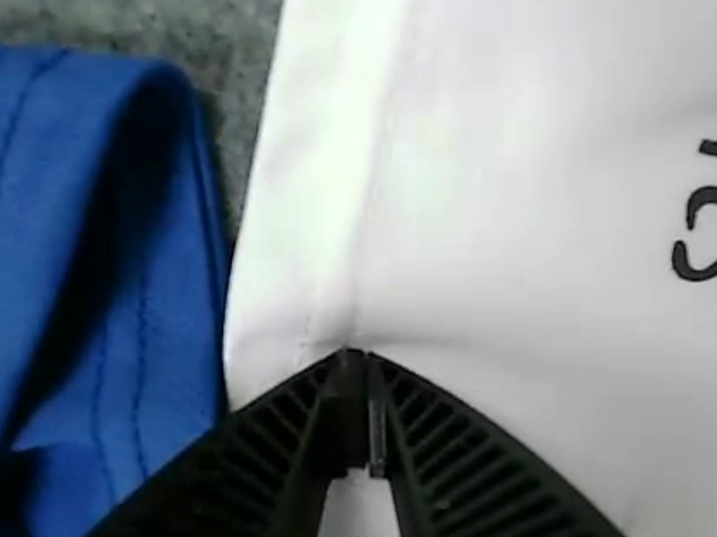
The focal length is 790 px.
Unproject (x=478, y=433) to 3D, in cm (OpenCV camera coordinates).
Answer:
(1.6, 2.2, 10.3)

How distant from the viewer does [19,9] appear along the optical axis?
4.51 inches

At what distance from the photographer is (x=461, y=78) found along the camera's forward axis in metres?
0.113

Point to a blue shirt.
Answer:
(18, 272)

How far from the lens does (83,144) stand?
3.86 inches

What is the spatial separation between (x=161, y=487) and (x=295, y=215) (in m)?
0.041

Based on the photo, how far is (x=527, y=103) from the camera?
113 mm

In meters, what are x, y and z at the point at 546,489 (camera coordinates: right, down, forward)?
(0.022, 0.026, 0.094)

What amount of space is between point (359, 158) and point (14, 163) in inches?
1.77

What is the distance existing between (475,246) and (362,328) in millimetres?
21

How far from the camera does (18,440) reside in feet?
0.358

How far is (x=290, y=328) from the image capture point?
4.60 inches

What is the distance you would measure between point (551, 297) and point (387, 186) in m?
0.030

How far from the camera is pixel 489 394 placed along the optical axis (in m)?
0.121

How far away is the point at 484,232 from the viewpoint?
0.116 m
